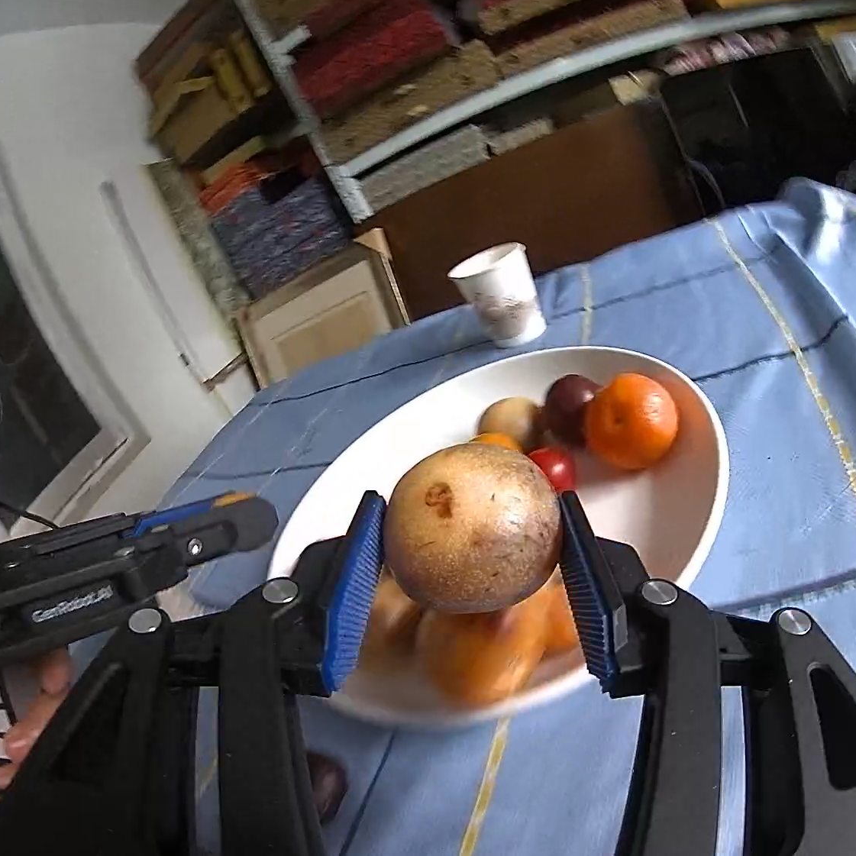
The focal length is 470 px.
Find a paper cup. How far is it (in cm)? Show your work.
Position in the image: (496, 278)
Opposite edges: (476, 313), (533, 280)
Size in the image = √((533 − 476)² + (313 − 280)²) = 66 px
Physical size ≈ 6.3 cm
Distance = focal length × physical size / size in the image = 470 × 6.3 / 66 = 44.9 cm
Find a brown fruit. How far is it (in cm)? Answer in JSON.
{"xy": [470, 523], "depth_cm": 10.0}
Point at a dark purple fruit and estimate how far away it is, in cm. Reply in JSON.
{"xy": [568, 395], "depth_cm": 25.9}
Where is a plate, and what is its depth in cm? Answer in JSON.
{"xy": [666, 509], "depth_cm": 19.9}
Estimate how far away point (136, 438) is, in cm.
120.8
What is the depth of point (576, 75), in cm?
106.5
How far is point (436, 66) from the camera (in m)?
1.038
